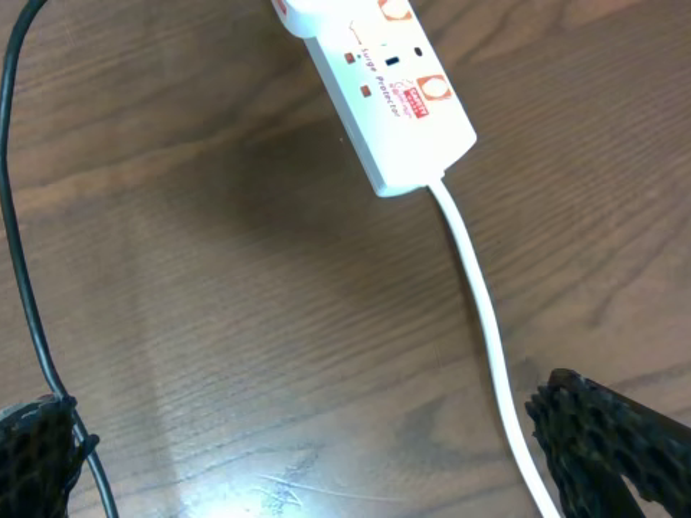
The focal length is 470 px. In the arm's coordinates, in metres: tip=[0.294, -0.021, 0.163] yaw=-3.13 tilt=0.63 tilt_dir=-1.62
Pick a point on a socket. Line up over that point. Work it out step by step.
Socket: at (389, 87)
Going straight down, the gripper lands at: (280, 380)
Error right in the picture ~ 0.060 m
Error up in the picture ~ 0.163 m
Picture right, in the arm's axes = (cos(yaw), sin(yaw)) = (cos(-3.13), sin(-3.13)) = (-1.000, -0.012)
Picture up, in the arm's axes = (-sin(yaw), cos(yaw)) = (0.012, -1.000)
Move = error right * picture right + error up * picture up = 0.060 * (-1.000, -0.012) + 0.163 * (0.012, -1.000) = (-0.058, -0.164) m
Goal = tip + move = (0.294, -0.021) + (-0.058, -0.164) = (0.236, -0.185) m
Distance to move = sqrt((-0.058)**2 + (-0.164)**2) = 0.174 m
Lined up before the move (within 0.02 m)? 0.174 >= 0.02, so no
